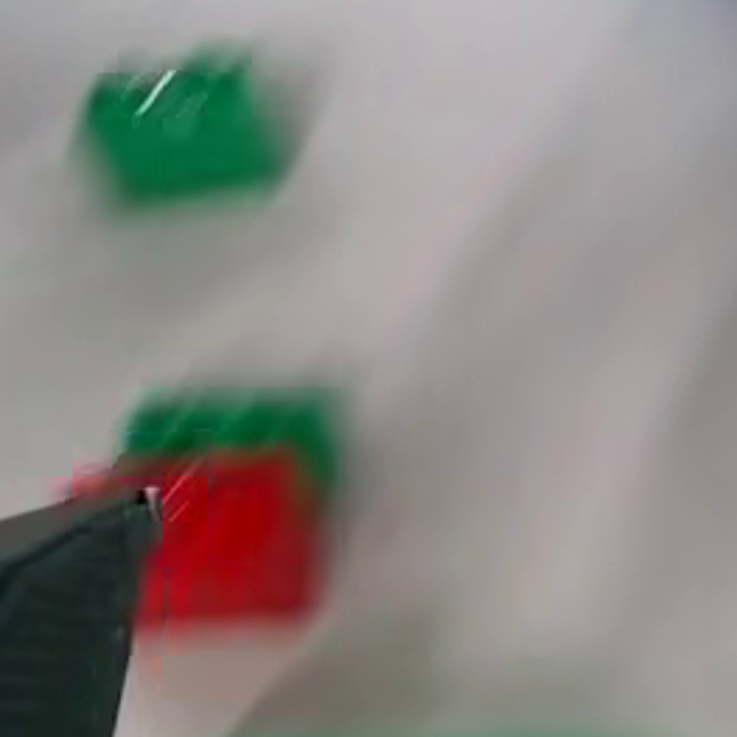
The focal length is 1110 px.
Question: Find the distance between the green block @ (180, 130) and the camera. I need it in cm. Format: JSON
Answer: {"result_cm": 19.2}

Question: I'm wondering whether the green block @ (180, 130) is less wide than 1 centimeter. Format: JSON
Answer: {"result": false}

